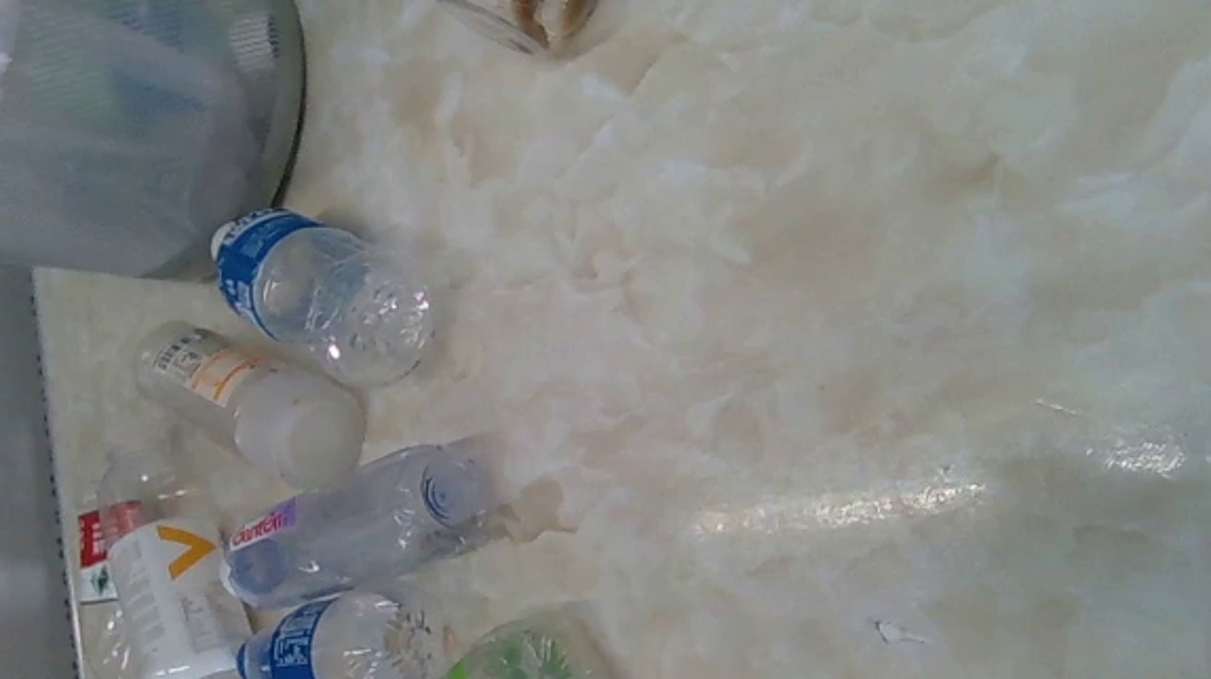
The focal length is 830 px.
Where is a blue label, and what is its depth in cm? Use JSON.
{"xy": [247, 243], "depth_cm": 41.0}
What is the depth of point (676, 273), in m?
0.330
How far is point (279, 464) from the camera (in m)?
0.423
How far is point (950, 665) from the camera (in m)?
0.272
